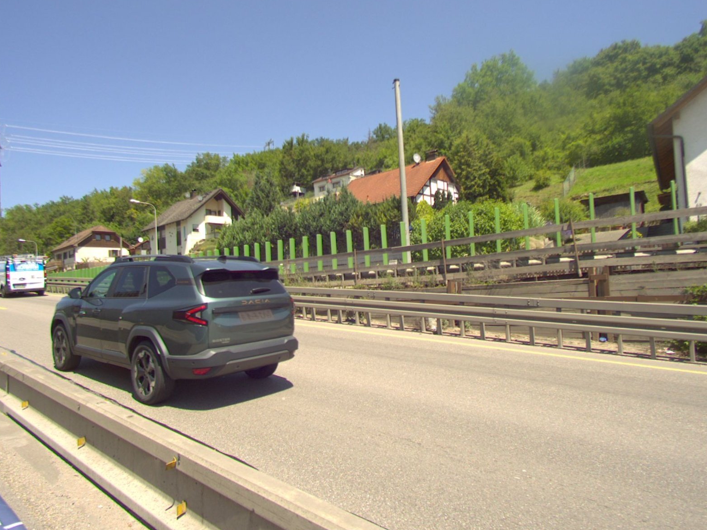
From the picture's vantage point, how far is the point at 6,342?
959 centimetres

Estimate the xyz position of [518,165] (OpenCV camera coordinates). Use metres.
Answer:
(18.72, -11.02, 51.92)

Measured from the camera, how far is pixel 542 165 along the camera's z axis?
173ft

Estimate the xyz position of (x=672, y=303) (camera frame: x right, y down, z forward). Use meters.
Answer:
(5.30, 0.61, 7.73)

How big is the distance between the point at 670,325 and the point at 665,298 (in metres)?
0.95

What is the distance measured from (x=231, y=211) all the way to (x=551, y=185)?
44896 millimetres

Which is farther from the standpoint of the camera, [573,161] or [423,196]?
[573,161]

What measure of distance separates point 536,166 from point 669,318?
51718mm

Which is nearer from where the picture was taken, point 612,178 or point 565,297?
point 565,297

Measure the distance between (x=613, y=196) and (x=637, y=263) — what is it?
34728 millimetres

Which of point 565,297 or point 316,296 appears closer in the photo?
point 316,296

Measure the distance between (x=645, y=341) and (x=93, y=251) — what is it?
281ft

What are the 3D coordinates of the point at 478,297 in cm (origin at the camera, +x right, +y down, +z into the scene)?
(266, 67, 974)

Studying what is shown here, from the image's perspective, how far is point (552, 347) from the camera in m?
8.68

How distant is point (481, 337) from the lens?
976 cm

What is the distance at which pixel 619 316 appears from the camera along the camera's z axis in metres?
7.96

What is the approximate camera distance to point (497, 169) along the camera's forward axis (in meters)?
30.7

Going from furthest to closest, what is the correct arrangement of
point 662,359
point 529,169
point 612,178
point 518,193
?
point 529,169 → point 518,193 → point 612,178 → point 662,359

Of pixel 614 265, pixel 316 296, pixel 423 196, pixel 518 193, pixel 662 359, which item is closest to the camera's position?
pixel 316 296

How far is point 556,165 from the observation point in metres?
52.4

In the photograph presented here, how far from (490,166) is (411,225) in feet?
41.2

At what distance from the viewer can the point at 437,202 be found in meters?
35.0

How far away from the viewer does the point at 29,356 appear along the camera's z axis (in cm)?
784
